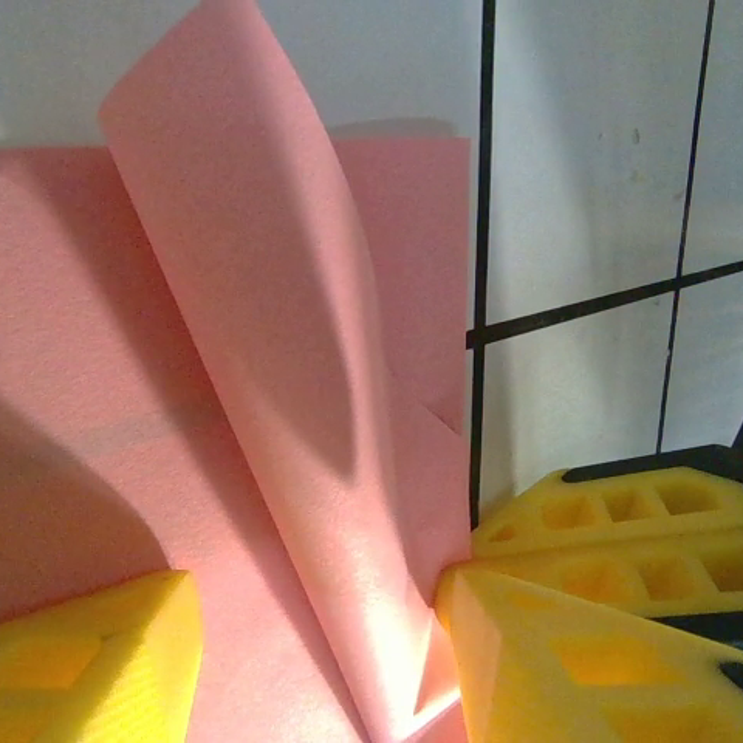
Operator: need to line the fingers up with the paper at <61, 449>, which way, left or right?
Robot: left
